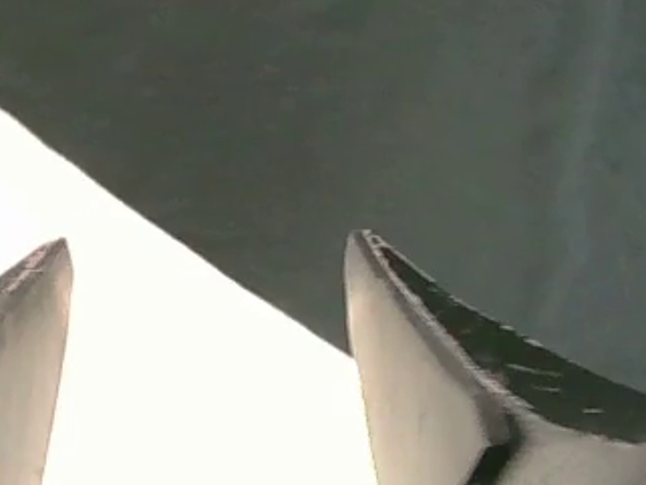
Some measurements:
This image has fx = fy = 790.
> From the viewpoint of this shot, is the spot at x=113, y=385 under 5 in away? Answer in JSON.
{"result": false}
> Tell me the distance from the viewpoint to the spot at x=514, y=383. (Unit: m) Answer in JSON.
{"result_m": 0.086}
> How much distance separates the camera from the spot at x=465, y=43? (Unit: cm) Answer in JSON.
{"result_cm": 26.8}
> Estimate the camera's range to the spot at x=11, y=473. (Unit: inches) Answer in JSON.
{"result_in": 4.1}
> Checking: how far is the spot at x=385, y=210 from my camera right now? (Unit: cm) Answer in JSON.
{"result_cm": 27.8}
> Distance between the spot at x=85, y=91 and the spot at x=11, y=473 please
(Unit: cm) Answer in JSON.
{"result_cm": 13.1}
